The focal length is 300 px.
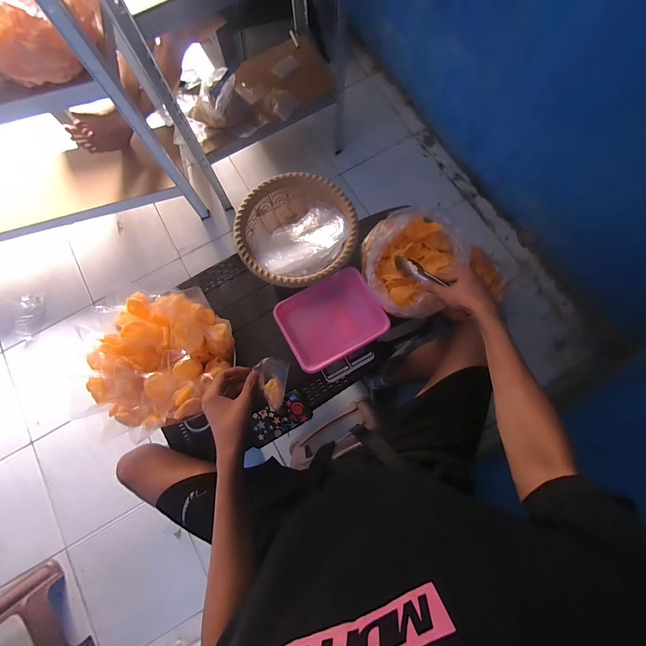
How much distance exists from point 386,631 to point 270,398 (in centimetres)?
44.9

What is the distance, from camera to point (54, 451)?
121.7cm

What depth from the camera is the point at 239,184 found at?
4.624 ft

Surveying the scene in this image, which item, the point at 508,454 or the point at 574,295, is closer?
the point at 508,454

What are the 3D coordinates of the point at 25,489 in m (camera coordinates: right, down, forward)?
(-1.247, 0.698, 1.257)

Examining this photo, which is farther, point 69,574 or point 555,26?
point 69,574

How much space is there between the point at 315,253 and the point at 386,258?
188 millimetres

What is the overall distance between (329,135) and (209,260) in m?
0.793

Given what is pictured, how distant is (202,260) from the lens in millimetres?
1341

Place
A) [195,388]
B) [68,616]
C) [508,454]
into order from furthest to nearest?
[68,616], [195,388], [508,454]

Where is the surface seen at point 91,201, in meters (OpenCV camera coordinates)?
(-0.917, -0.480, 1.186)

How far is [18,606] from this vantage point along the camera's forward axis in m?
0.962

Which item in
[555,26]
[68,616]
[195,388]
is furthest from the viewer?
[68,616]

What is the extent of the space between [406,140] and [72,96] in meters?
1.380

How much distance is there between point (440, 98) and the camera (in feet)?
4.332

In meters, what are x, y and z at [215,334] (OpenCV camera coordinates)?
(-0.227, 0.024, 0.634)

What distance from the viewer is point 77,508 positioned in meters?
1.175

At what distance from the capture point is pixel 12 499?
1238 mm

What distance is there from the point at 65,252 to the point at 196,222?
63.3cm

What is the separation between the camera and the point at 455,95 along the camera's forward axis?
1.240 m

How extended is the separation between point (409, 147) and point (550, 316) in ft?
3.285

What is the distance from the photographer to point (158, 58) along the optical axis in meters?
1.098

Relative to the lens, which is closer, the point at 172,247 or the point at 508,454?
the point at 508,454
